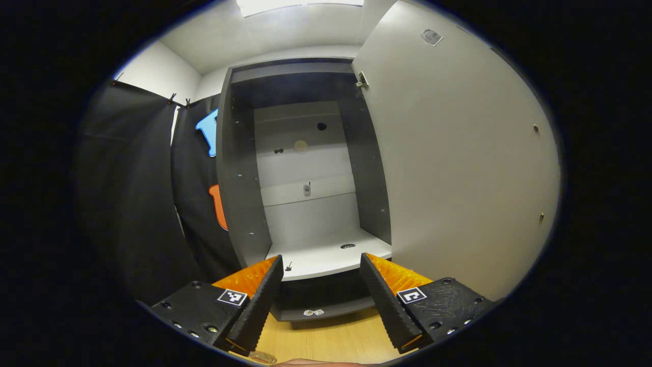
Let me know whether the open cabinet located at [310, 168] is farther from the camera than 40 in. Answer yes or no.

no

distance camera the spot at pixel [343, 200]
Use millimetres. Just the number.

604

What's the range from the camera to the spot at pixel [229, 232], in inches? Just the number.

11

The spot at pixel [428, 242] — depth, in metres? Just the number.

0.23

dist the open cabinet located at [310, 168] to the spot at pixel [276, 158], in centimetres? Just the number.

13

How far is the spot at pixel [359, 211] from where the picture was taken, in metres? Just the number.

0.58

